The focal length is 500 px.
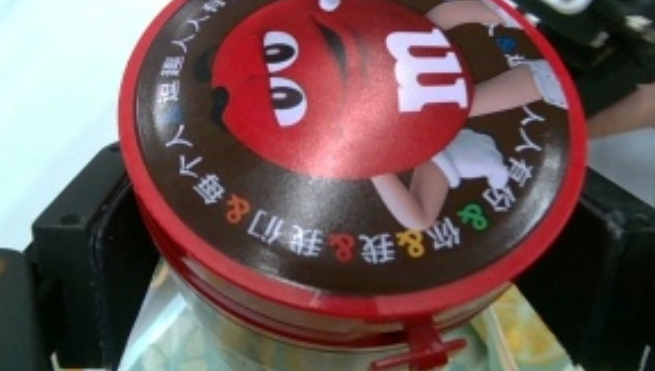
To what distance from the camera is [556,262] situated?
8.8 centimetres

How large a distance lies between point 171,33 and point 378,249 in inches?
1.82

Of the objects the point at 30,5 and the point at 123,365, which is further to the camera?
the point at 30,5

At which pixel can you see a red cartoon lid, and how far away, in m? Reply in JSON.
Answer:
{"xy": [351, 146], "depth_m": 0.068}

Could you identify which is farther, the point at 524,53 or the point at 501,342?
the point at 501,342

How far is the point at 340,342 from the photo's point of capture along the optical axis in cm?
6.6

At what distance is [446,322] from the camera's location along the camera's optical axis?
0.223 ft

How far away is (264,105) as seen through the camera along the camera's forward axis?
0.07 metres

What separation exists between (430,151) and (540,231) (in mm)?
17

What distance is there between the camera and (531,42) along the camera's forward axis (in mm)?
82

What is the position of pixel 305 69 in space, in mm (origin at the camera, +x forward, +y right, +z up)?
(74, -3, 17)

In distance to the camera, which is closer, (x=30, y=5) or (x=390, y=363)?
(x=390, y=363)

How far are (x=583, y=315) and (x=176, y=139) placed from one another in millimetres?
69

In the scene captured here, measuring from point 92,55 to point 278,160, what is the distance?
0.945ft

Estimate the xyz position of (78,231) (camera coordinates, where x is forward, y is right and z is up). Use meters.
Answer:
(0.067, -0.035, -0.007)

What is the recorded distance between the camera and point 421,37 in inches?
3.12

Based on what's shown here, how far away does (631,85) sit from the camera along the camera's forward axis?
237 mm

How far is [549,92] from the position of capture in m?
0.08
